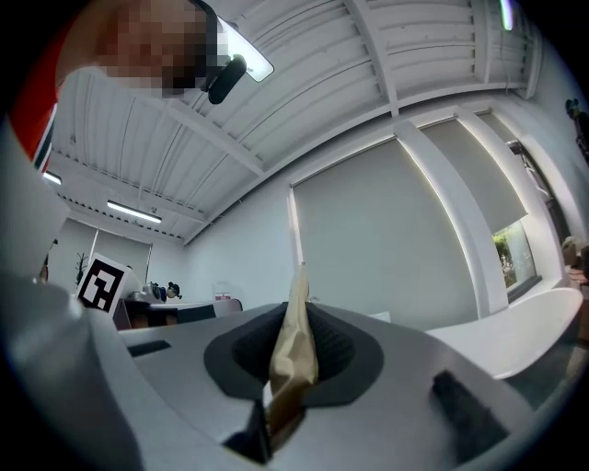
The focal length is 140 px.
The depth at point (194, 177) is 188 cm.
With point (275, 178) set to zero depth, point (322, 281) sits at -65 cm.
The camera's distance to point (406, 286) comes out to 94 cm.
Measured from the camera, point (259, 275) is 167 cm away.
